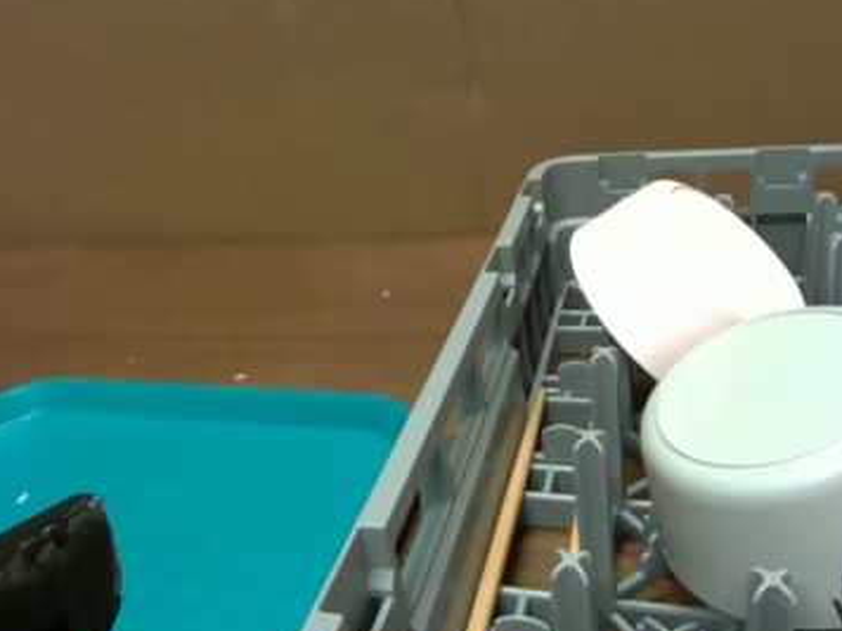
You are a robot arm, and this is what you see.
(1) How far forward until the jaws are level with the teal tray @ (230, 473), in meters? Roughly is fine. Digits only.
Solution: 0.24
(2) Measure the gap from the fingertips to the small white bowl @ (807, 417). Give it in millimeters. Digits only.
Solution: 162
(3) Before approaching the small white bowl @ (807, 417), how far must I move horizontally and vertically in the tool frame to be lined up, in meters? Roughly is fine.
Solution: 0.10 to the right / 0.06 down
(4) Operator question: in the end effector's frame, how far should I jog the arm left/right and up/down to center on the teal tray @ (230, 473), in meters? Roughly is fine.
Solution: 0.13 to the left / 0.20 down
